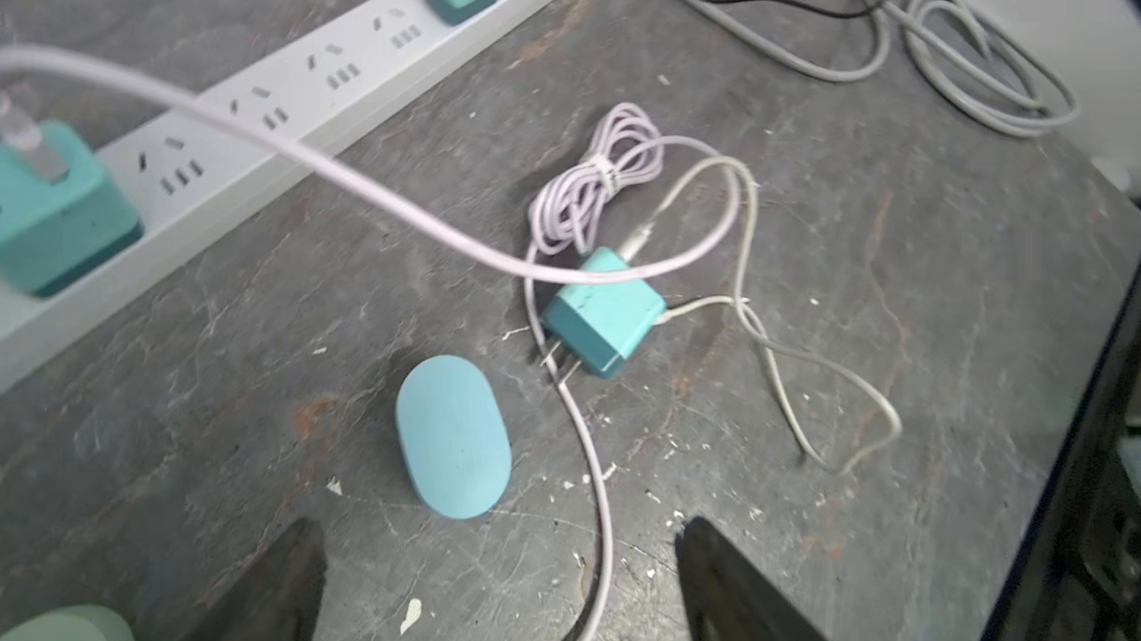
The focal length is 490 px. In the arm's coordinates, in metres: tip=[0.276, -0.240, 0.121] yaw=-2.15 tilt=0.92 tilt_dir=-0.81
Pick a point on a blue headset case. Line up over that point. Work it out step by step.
Blue headset case: at (453, 435)
Going straight down, the gripper lands at: (413, 511)
Offset right in the image ~ 0.010 m
Offset up in the image ~ 0.026 m
Image right, in the arm's axes = (cos(yaw), sin(yaw)) = (cos(-2.15), sin(-2.15)) = (-0.547, -0.837)
Image up, in the arm's axes = (-sin(yaw), cos(yaw)) = (0.837, -0.547)
Move = offset right * image right + offset up * image up = 0.010 * (-0.547, -0.837) + 0.026 * (0.837, -0.547) = (0.016, -0.023) m
New position = tip + move = (0.276, -0.240) + (0.016, -0.023) = (0.292, -0.263) m
Length of the move = sqrt(0.016**2 + (-0.023)**2) = 0.028 m
Lined up to begin with (within 0.02 m)? 0.028 >= 0.02, so no
